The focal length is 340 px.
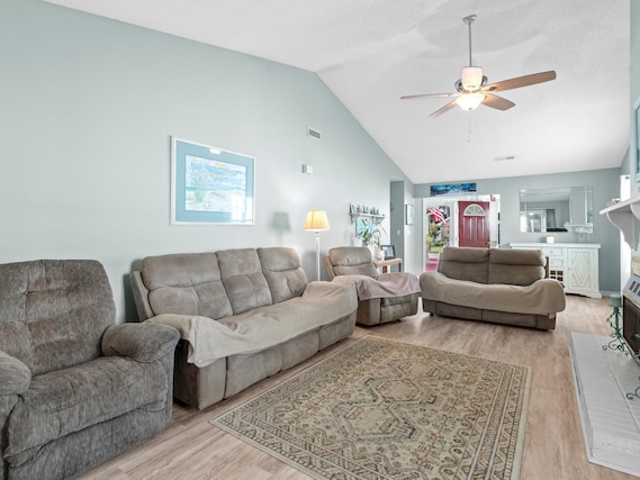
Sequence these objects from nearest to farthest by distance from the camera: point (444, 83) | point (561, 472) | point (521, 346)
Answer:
point (561, 472)
point (521, 346)
point (444, 83)

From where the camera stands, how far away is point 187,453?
1.81 metres

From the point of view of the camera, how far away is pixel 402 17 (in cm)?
317

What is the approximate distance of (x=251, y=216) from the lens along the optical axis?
148 inches

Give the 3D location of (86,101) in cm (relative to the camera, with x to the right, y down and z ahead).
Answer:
(-167, -99, 245)

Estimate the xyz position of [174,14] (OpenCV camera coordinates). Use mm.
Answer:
(-1120, -1743, 2647)

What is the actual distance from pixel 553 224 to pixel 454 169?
2133mm

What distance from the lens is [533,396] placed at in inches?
95.0

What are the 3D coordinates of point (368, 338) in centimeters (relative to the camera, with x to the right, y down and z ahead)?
(51, 105, 366)

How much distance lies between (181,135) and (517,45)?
3543 mm

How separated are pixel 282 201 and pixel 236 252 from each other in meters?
1.14

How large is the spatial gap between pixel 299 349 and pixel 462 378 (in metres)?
1.31

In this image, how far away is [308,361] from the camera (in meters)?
3.07

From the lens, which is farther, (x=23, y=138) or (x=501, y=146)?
(x=501, y=146)

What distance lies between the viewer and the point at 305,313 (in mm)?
2935

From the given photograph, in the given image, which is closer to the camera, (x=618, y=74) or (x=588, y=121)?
(x=618, y=74)

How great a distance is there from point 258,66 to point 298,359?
10.3 feet

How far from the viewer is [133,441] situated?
1.80 meters

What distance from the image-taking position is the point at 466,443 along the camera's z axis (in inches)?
73.9

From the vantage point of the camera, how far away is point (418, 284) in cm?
456

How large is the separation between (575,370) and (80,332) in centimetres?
352

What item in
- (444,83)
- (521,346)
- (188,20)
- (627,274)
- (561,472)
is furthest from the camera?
(627,274)

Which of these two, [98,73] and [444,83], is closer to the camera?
[98,73]
